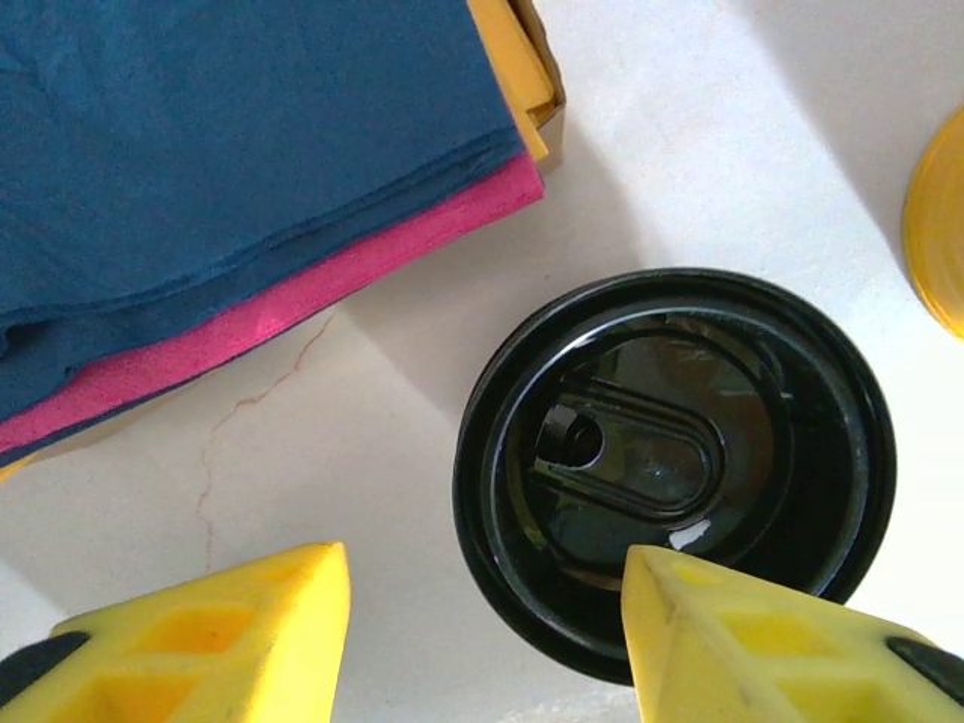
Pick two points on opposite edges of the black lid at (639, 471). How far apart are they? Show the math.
Actual size ≈ 8.9 cm
Opposite edges: (460, 540), (875, 382)
Size in the image = sqrt((875 - 460)^2 + (540 - 382)^2) = 444 px
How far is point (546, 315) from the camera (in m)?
0.12
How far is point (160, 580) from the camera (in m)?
0.22
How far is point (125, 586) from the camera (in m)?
0.23
